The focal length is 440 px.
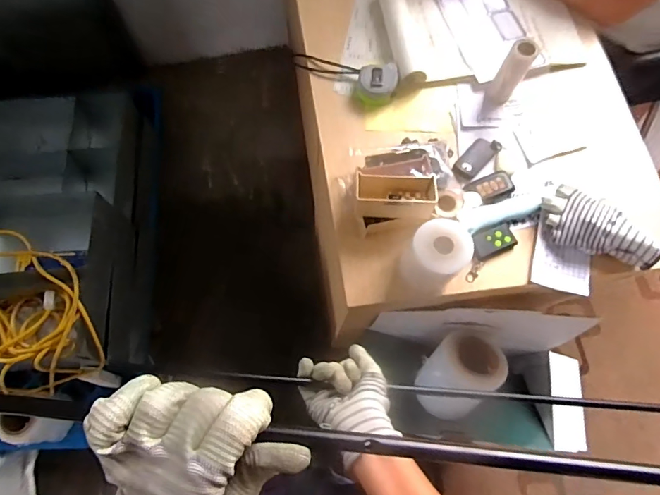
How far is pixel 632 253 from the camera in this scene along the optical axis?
0.641 metres

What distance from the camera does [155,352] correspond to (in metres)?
1.273

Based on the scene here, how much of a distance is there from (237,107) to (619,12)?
1.070 metres

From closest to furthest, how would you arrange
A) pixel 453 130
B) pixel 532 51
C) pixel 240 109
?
pixel 532 51 → pixel 453 130 → pixel 240 109

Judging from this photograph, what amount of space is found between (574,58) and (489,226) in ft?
1.159

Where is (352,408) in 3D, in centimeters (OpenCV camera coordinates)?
(2.0, 16.0, 43.7)

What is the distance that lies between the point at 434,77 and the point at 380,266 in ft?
1.122

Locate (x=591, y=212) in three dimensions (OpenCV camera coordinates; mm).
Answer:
(356, -48, 650)

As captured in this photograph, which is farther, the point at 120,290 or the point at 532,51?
the point at 120,290

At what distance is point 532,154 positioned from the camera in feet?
2.372

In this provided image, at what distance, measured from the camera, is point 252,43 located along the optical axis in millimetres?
1651

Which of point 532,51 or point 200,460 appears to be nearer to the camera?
point 200,460

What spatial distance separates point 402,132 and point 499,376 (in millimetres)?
484

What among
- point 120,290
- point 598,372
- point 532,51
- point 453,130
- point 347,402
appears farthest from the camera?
point 598,372

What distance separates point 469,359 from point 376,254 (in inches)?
13.99

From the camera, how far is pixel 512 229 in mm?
687

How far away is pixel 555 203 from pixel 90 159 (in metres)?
1.120

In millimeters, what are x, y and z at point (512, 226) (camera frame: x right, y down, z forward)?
(267, -31, 689)

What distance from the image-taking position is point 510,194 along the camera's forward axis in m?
0.695

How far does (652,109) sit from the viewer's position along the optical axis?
138.4 centimetres

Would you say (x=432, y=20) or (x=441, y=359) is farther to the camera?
(x=441, y=359)

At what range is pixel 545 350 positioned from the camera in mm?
950

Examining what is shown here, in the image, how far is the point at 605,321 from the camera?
1.355 meters
